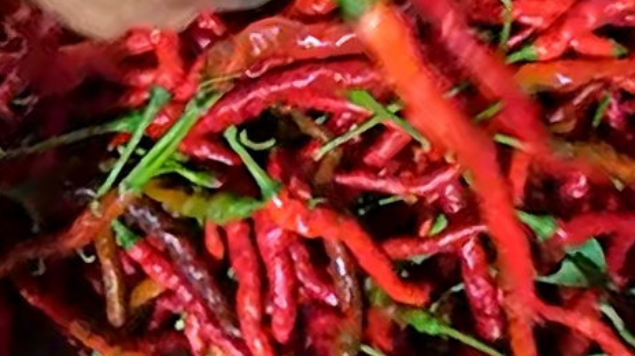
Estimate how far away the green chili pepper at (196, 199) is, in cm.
34.9
